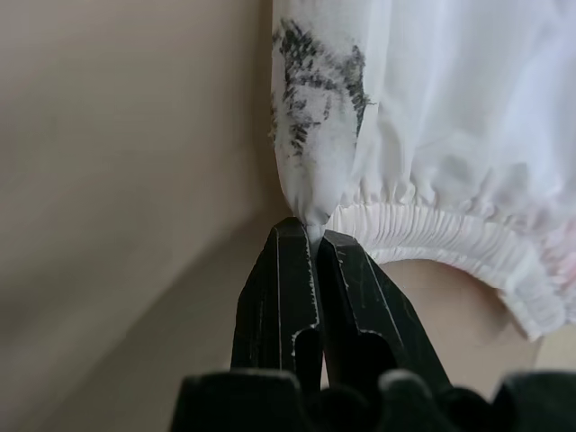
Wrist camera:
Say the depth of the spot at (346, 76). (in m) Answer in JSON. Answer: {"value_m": 0.074}
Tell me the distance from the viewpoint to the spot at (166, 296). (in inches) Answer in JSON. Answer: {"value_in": 3.6}
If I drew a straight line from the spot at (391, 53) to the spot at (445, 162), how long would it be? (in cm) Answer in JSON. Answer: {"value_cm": 4.0}
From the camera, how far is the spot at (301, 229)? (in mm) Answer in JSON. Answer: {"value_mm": 81}
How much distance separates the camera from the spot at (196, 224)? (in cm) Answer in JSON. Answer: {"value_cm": 9.2}
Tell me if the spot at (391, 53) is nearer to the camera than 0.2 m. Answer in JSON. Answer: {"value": true}
